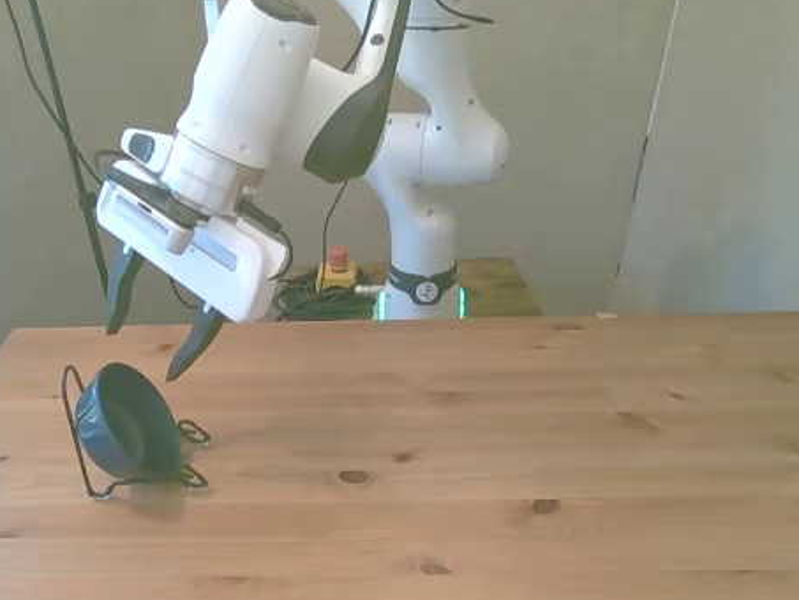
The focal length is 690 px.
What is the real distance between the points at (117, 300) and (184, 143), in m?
0.183
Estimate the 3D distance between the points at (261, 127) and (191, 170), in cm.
6.8
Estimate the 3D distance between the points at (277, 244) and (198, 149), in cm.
10.1
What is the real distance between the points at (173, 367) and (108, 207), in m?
0.165
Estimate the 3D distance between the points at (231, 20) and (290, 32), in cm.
4.6
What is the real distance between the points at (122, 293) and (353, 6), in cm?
38.8
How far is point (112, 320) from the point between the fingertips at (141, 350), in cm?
4.3
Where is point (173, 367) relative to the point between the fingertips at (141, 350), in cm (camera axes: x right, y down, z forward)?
3.8, 1.8, -3.1
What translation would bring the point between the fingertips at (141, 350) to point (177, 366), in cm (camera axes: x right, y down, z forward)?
4.1, 1.6, -2.8
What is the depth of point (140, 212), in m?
0.642
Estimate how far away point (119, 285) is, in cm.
67.8
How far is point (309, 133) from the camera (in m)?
0.637
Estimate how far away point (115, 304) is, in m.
0.684
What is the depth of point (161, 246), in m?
0.636
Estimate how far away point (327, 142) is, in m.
0.637
